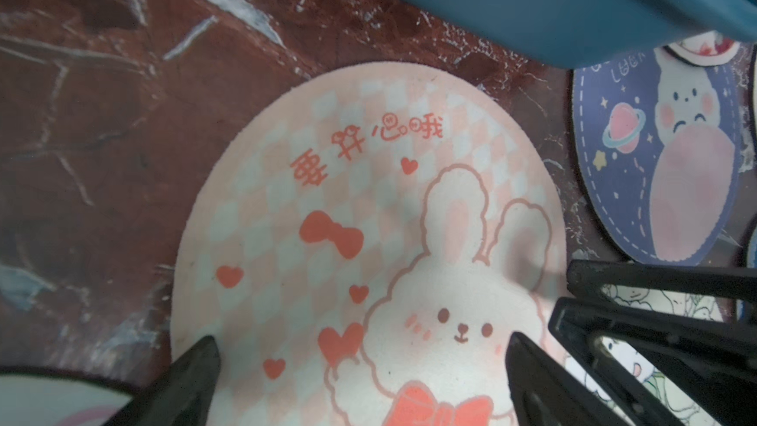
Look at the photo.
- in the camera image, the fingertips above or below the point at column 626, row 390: Above
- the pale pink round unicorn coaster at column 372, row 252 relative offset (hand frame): Right 4mm / up 10mm / forward 30mm
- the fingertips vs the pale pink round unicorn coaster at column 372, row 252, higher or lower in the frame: Lower
